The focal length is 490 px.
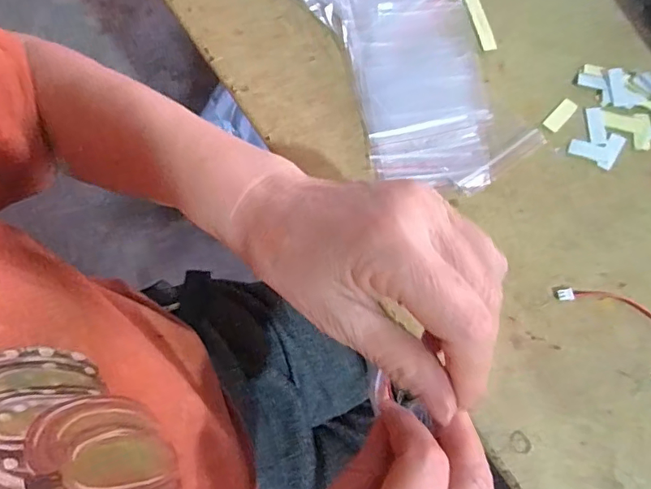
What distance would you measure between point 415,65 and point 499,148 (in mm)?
87

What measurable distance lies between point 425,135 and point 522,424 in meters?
0.196

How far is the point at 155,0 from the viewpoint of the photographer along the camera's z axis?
1.232 m

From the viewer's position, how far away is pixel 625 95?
342mm

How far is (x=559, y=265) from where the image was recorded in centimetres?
31.6

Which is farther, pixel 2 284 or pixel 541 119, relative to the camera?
pixel 541 119

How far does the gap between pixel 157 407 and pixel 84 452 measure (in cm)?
5.8

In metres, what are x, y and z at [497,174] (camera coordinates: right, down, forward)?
(0.117, -0.047, 0.330)

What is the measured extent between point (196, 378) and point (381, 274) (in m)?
0.225

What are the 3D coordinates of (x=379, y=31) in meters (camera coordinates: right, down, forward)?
(0.040, -0.158, 0.362)

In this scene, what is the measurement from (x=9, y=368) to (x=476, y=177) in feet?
0.938

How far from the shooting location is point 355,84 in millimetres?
356

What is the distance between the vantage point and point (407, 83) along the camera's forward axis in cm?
35.3

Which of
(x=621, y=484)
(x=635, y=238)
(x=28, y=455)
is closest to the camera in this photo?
(x=28, y=455)

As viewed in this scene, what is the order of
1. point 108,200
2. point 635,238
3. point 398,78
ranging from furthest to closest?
point 108,200
point 398,78
point 635,238

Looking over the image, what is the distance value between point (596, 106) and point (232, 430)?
347mm

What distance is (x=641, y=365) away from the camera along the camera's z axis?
0.973 feet

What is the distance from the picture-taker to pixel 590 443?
28.5 cm

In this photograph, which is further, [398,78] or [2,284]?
[398,78]

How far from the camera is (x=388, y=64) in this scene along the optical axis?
0.357 meters

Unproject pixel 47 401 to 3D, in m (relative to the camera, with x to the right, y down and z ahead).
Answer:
(-0.131, 0.074, 0.230)

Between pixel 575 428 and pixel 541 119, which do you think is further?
pixel 541 119

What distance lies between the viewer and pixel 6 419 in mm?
209
